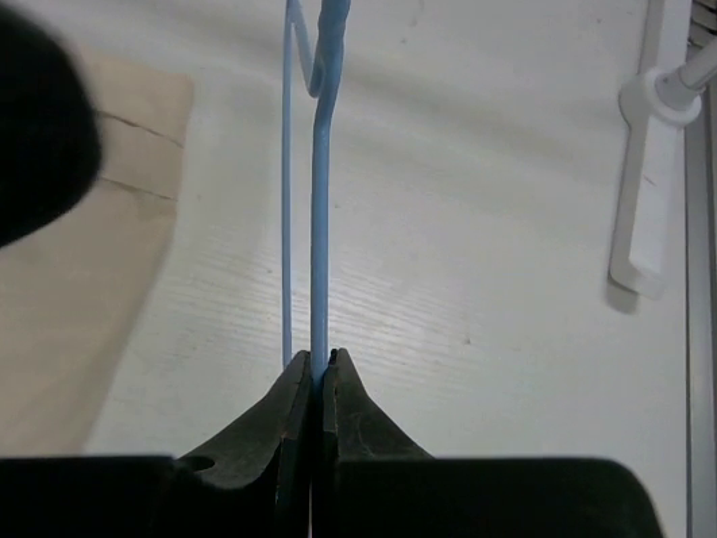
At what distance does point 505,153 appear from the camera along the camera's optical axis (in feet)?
1.352

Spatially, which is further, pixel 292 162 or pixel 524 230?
pixel 524 230

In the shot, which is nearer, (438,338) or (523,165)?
(438,338)

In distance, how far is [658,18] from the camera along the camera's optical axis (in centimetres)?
49.6

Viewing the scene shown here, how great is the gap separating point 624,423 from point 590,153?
0.696 ft

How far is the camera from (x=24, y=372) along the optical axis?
23.5 centimetres

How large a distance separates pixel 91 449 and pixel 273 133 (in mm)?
220

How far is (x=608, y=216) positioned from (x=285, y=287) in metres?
0.264

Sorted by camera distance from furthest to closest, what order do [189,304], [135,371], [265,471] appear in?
[189,304]
[135,371]
[265,471]

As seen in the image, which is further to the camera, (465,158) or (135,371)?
(465,158)

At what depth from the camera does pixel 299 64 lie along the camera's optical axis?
0.381m

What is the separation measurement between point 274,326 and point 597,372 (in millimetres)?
229

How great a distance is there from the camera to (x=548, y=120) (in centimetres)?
43.6

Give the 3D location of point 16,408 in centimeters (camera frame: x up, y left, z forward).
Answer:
(-6.3, 15.3, 23.0)

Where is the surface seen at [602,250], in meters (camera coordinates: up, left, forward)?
(0.014, -0.186, 0.411)

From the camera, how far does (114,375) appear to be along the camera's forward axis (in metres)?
0.280

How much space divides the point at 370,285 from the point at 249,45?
189 mm

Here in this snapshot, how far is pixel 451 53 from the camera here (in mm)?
428

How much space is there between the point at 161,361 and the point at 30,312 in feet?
0.239

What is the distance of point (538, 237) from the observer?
0.396 meters

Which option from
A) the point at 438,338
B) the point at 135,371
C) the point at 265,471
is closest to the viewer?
the point at 265,471

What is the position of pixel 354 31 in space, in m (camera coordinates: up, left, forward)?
(0.177, 0.003, 0.406)

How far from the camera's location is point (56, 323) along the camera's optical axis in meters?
0.244
